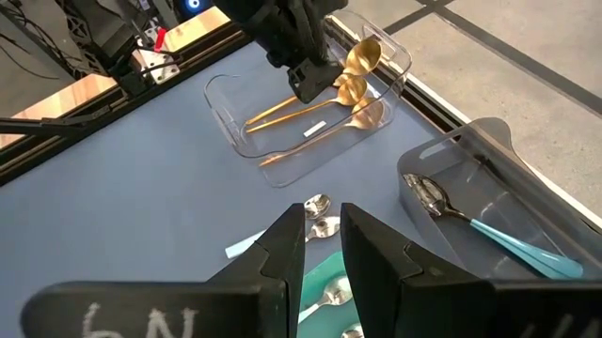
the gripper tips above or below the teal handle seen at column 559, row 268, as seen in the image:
Above.
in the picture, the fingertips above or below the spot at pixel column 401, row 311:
Above.
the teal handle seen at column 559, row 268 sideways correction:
Right 10.3 inches.
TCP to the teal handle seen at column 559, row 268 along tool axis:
6.5 inches.
